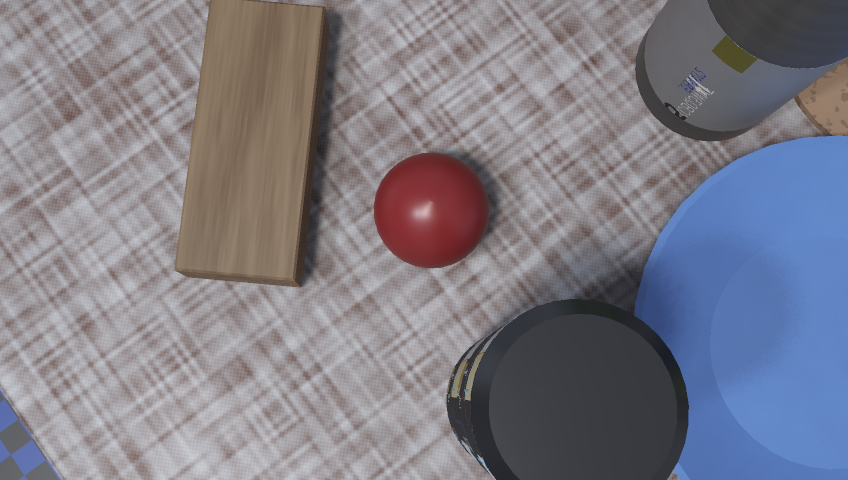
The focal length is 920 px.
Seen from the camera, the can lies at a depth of 8.6 inches.
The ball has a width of 1.6 inches.
